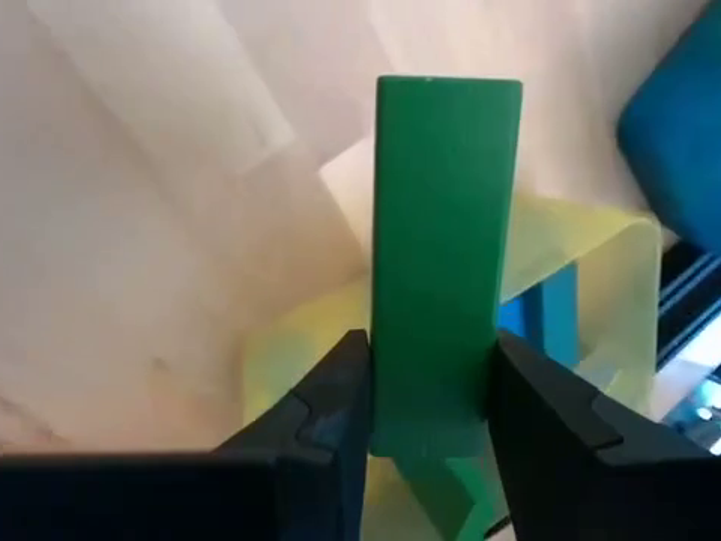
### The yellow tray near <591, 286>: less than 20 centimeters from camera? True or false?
False

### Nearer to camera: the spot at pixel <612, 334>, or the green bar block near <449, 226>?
green bar block near <449, 226>

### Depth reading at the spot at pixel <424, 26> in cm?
18.9

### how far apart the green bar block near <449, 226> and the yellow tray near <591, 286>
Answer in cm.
19.3

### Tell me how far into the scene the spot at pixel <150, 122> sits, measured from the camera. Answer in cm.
16.4

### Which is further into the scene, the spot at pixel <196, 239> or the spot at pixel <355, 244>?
spot at pixel <355, 244>

